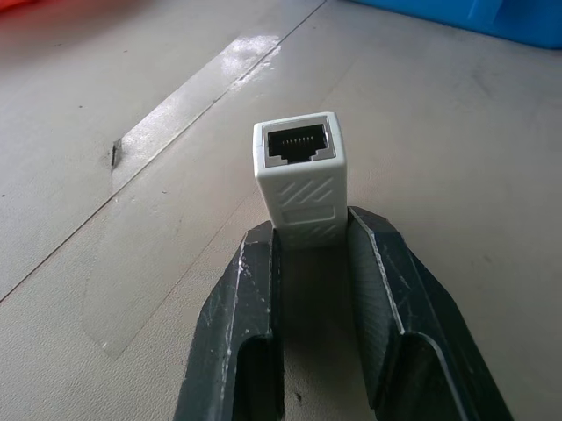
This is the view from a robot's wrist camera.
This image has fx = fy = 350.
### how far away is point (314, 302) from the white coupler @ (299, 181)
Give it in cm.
3.4

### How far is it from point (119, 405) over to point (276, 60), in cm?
14.8

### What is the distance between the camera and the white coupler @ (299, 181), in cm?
8.0

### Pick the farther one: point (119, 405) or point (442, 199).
point (442, 199)

